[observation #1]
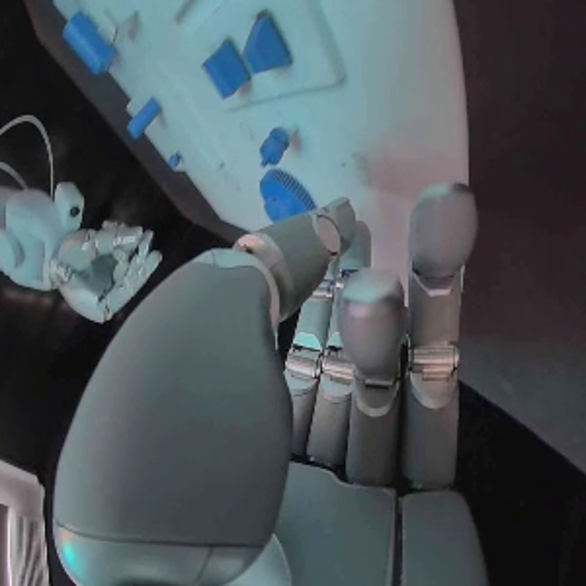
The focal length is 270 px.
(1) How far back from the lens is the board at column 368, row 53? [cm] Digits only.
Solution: 9.5
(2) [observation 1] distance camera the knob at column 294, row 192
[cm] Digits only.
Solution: 20.2
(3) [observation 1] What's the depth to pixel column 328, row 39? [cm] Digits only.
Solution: 9.8
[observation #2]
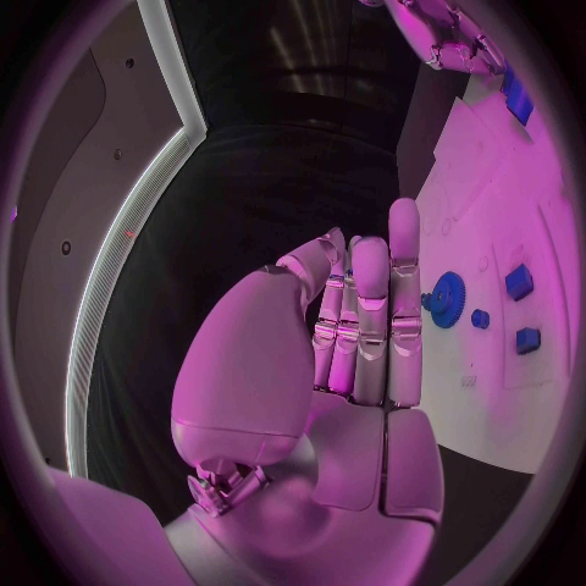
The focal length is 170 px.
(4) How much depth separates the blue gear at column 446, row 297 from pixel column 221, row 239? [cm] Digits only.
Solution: 62.2
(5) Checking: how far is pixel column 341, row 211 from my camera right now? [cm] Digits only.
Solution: 70.8
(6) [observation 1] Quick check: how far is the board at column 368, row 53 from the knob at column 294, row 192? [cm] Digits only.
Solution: 11.3
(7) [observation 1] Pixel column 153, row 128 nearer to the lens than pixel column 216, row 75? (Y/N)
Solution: N
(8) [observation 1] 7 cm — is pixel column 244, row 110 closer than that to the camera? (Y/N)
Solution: N
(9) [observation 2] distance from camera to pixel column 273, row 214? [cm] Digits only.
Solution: 76.6
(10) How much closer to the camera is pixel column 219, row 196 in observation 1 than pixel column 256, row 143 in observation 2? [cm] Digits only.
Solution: 64.4
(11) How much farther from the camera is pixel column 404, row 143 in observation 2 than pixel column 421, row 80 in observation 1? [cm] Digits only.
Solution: 30.1
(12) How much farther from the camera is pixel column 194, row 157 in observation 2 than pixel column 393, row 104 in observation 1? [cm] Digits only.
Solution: 107.6
